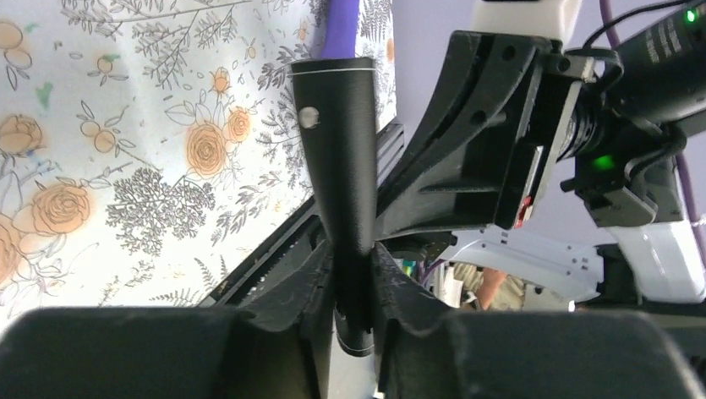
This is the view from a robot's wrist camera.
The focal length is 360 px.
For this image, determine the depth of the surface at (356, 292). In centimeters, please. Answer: 12.6 centimeters
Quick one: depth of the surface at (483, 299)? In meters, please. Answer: 1.421 meters
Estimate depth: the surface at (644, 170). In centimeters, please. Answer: 24.5 centimeters
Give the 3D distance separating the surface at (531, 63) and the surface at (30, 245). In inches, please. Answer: 10.2 inches
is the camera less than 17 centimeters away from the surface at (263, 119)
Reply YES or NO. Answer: NO
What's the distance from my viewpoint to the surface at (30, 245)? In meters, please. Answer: 0.178 meters
